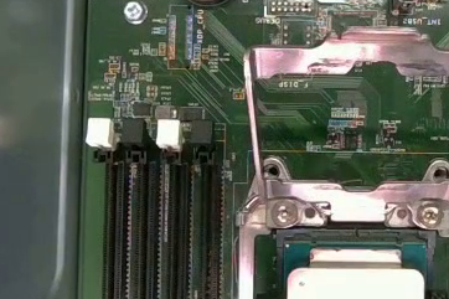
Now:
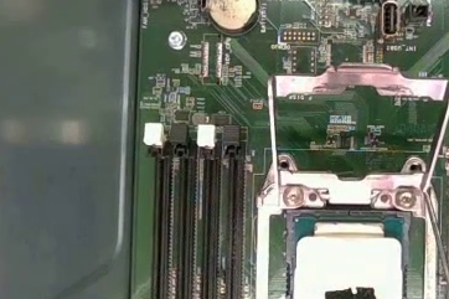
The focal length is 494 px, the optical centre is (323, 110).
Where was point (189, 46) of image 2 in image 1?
[150, 20]
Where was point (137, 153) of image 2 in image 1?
[84, 158]
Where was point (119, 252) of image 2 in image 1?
[59, 284]
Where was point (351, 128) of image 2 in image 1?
[359, 124]
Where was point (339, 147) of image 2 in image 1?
[343, 148]
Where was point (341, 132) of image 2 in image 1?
[346, 128]
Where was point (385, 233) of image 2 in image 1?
[402, 263]
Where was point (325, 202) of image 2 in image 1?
[326, 220]
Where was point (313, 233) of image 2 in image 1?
[308, 263]
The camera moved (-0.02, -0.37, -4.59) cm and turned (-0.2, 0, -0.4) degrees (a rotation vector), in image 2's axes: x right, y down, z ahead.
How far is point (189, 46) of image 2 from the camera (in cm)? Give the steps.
Same point in image 1: (150, 20)
Lens distortion: small
With the camera's turn undone = (150, 20) rotated by (0.2, 0, 0.4) degrees = (151, 17)
Parallax in x = 151 - 189 = -38 px
Pixels from centre = 151 - 323 = -172 px
Depth = (focal length · move right - pixels from centre · move ahead) / parallax = (494 · (-0.02) - (-172) · (-4.59)) / (-38) = (-9.88 - 789.48) / (-38) = -799.36 / (-38) = 21.0 cm
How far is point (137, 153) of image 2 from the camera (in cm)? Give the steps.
Same point in image 1: (84, 158)
Lens distortion: small
With the camera's turn undone = (84, 158) rotated by (0.2, 0, 0.4) degrees = (84, 155)
Parallax in x = 84 - 137 = -53 px
Pixels from centre = 84 - 323 = -239 px
Depth = (focal length · move right - pixels from centre · move ahead) / parallax = (494 · (-0.02) - (-239) · (-4.59)) / (-53) = (-9.88 - 1097.01) / (-53) = -1106.89 / (-53) = 20.9 cm
